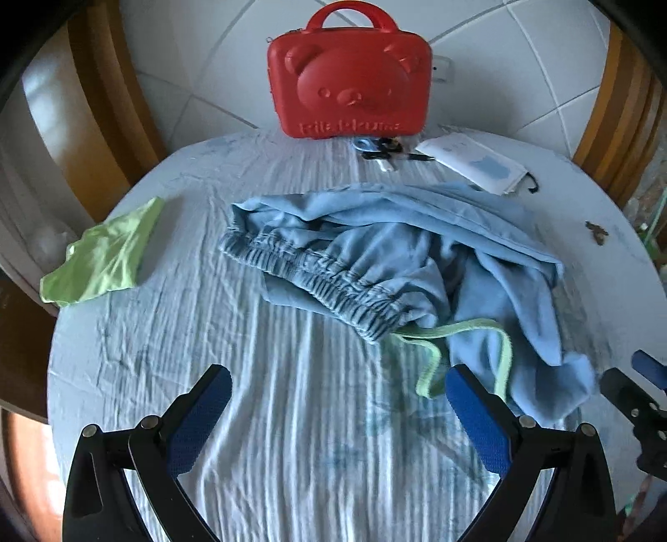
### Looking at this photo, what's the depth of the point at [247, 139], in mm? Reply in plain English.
The point at [247, 139] lies at roughly 609 millimeters from the camera.

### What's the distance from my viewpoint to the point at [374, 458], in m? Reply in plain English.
The estimated depth of the point at [374, 458] from the camera is 0.193 meters.

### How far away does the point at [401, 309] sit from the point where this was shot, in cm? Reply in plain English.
Relative to the camera, the point at [401, 309] sits at a depth of 23.6 centimeters.

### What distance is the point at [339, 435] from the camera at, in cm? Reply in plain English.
The camera sees the point at [339, 435] at a depth of 20.7 centimeters.

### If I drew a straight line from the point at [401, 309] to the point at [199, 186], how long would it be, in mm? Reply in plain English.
In the real scene, the point at [401, 309] and the point at [199, 186] are separated by 487 millimeters, point to point.

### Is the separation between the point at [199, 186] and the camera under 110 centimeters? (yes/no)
yes

